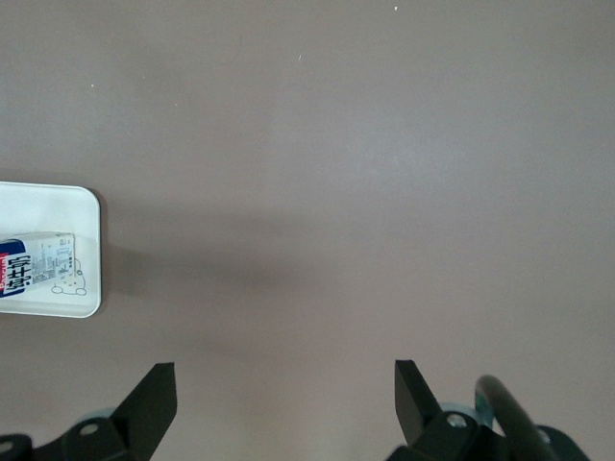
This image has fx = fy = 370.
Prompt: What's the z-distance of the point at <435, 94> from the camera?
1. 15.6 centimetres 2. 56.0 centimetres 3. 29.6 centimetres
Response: 2. 56.0 centimetres

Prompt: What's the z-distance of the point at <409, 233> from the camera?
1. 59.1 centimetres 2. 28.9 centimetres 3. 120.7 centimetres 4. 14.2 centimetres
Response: 1. 59.1 centimetres

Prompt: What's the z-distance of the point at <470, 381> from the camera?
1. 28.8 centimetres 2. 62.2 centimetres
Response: 2. 62.2 centimetres

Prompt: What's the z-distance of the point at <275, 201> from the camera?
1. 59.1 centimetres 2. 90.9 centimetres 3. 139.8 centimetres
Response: 1. 59.1 centimetres

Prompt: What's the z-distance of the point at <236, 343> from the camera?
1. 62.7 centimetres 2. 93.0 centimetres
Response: 1. 62.7 centimetres

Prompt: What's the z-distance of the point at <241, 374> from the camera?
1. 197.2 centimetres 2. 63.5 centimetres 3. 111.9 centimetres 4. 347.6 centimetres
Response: 2. 63.5 centimetres

